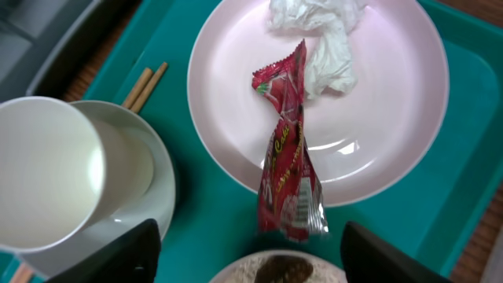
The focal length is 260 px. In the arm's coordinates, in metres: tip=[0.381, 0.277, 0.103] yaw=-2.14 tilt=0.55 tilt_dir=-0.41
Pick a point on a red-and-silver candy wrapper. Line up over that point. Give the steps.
Red-and-silver candy wrapper: at (291, 197)
Where the gripper would land: (257, 212)
Gap right in the image ≈ 0.019 m
Gap up in the image ≈ 0.009 m
Image right, in the arm's axes = (cos(yaw), sin(yaw)) = (cos(-2.14), sin(-2.14)) = (-0.539, -0.842)
Image up, in the arm's axes = (-sin(yaw), cos(yaw)) = (0.842, -0.539)
Move = gap right × image right + gap up × image up = 0.019 × (-0.539, -0.842) + 0.009 × (0.842, -0.539) = (-0.003, -0.021) m
New position = tip + move = (0.381, 0.277) + (-0.003, -0.021) = (0.378, 0.256) m
Distance to move = √((-0.003)² + (-0.021)²) = 0.021 m
Already lined up (within 0.02 m)? 0.021 ≥ 0.02, so no
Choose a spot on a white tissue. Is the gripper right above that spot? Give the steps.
White tissue: at (332, 16)
Where the gripper would land: (257, 212)
Gap right in the image ≈ 0.054 m
Gap up in the image ≈ 0.142 m
Image right, in the arm's axes = (cos(yaw), sin(yaw)) = (cos(-2.14), sin(-2.14)) = (-0.539, -0.842)
Image up, in the arm's axes = (-sin(yaw), cos(yaw)) = (0.842, -0.539)
Move = gap right × image right + gap up × image up = 0.054 × (-0.539, -0.842) + 0.142 × (0.842, -0.539) = (0.090, -0.122) m
New position = tip + move = (0.381, 0.277) + (0.090, -0.122) = (0.471, 0.155) m
Distance to move = √(0.090² + (-0.122)²) = 0.152 m
Lined up (within 0.02 m)? 0.152 ≥ 0.02, so no
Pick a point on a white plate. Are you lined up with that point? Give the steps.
White plate: at (51, 262)
Where the gripper would land: (257, 212)
Gap right in the image ≈ -0.136 m
Gap up in the image ≈ -0.037 m
Image right, in the arm's axes = (cos(yaw), sin(yaw)) = (cos(-2.14), sin(-2.14)) = (-0.539, -0.842)
Image up, in the arm's axes = (-sin(yaw), cos(yaw)) = (0.842, -0.539)
Move = gap right × image right + gap up × image up = -0.136 × (-0.539, -0.842) + (-0.037) × (0.842, -0.539) = (0.042, 0.134) m
New position = tip + move = (0.381, 0.277) + (0.042, 0.134) = (0.423, 0.411) m
Distance to move = √(0.042² + 0.134²) = 0.140 m
Lined up (within 0.02 m)? 0.140 ≥ 0.02, so no
